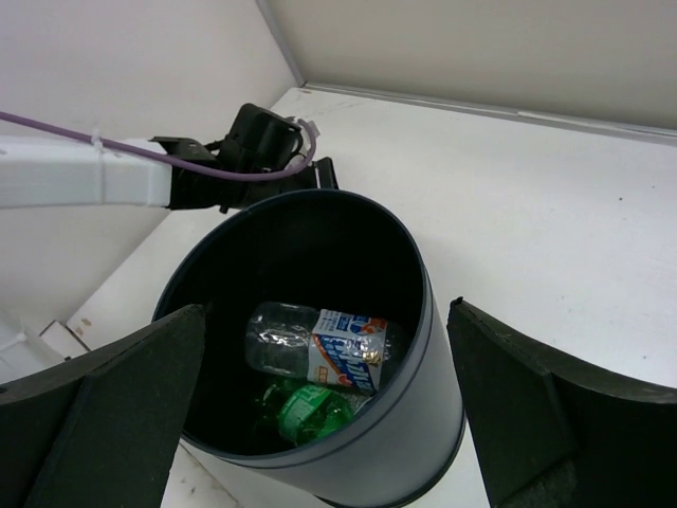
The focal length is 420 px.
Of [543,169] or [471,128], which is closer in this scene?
[543,169]

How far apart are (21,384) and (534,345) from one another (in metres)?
0.110

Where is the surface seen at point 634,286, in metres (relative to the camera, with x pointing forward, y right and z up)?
(0.484, 0.344, -0.034)

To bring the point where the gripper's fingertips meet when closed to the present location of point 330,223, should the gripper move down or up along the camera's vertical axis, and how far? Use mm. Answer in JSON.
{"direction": "up", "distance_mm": 50}

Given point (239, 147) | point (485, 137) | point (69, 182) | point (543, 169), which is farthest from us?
point (485, 137)

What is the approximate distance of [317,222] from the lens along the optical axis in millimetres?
389

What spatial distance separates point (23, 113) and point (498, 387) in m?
0.790

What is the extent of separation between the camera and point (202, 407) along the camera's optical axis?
34.7cm

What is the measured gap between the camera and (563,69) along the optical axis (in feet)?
2.083

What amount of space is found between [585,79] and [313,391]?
0.610m

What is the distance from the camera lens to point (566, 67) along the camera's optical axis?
2.067 ft

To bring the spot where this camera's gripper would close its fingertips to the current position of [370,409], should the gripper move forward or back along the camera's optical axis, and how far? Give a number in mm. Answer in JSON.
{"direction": "forward", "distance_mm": 87}

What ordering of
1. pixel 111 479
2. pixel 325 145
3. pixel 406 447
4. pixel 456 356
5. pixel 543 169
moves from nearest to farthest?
pixel 111 479 < pixel 456 356 < pixel 406 447 < pixel 543 169 < pixel 325 145

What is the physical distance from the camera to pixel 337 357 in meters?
0.390

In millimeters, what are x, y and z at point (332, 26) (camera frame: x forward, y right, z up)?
(838, -16, 464)

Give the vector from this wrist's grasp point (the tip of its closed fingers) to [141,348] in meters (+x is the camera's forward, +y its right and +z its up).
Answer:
(-0.047, -0.044, -0.003)

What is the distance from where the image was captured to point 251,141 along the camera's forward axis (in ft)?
1.517

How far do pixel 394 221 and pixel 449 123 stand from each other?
503 millimetres

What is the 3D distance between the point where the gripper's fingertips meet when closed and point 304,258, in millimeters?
276

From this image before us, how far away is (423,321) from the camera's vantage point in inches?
10.13

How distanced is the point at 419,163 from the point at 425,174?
0.030 metres

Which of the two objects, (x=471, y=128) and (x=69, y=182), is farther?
(x=471, y=128)

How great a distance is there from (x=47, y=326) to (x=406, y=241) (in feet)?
2.409

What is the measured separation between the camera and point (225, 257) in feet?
1.251

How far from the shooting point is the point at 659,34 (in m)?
0.534

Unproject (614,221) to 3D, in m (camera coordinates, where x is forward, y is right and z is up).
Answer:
(0.539, 0.356, 0.046)

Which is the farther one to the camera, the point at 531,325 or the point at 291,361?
the point at 531,325
